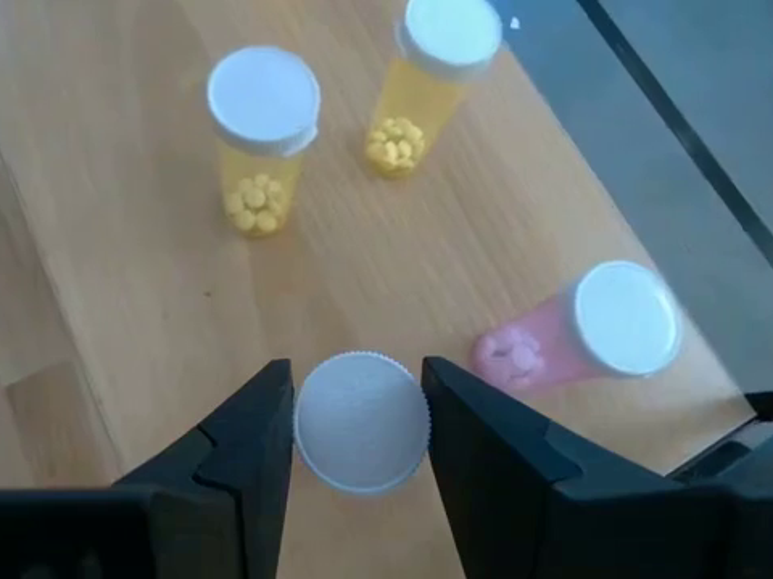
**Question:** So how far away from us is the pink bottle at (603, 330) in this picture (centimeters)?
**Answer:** The depth is 11.3 cm.

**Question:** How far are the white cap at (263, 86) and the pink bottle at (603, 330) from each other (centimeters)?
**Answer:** Around 9.4 cm.

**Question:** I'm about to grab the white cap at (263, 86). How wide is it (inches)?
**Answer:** Probably around 1.0 in.

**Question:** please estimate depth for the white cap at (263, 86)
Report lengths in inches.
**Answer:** 4.8 in, roughly.

